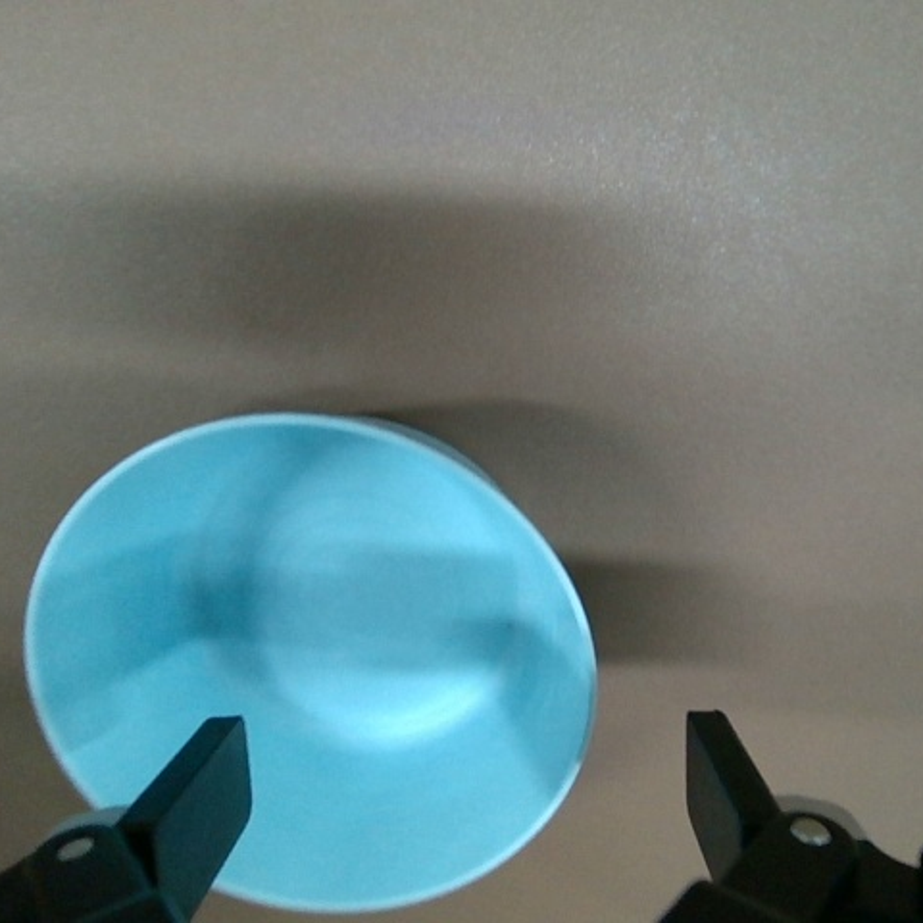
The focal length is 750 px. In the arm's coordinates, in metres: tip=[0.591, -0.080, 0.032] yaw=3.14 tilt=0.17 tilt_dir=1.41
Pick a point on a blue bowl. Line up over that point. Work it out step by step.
Blue bowl: at (324, 577)
Spot straight below the gripper: (480, 644)
Error right in the picture ≈ -0.041 m
Error up in the picture ≈ 0.019 m
Picture right, in the arm's axes = (cos(yaw), sin(yaw)) = (cos(3.14), sin(3.14)) = (-1.000, 0.002)
Picture up, in the arm's axes = (-sin(yaw), cos(yaw)) = (-0.002, -1.000)
Move = error right · picture right + error up · picture up = -0.041 · (-1.000, 0.002) + 0.019 · (-0.002, -1.000) = (0.041, -0.019) m
New position = tip + move = (0.591, -0.080) + (0.041, -0.019) = (0.632, -0.099) m
Length of the move = √(0.041² + (-0.019)²) = 0.045 m
Lined up before the move (within 0.02 m)? 0.045 ≥ 0.02, so no
